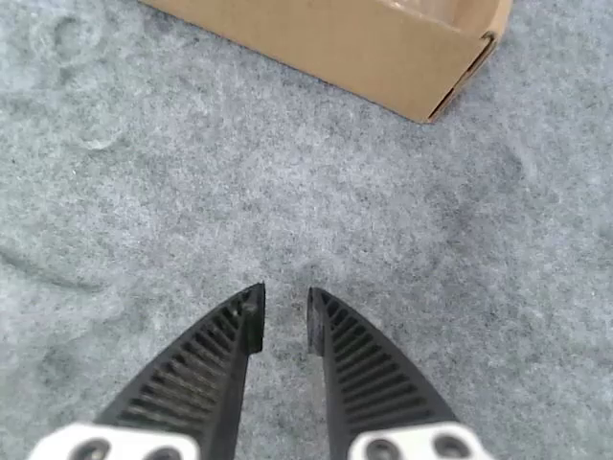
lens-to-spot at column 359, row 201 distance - 16.8 cm
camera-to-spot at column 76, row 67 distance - 16.7 cm
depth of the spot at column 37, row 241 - 14.8 cm
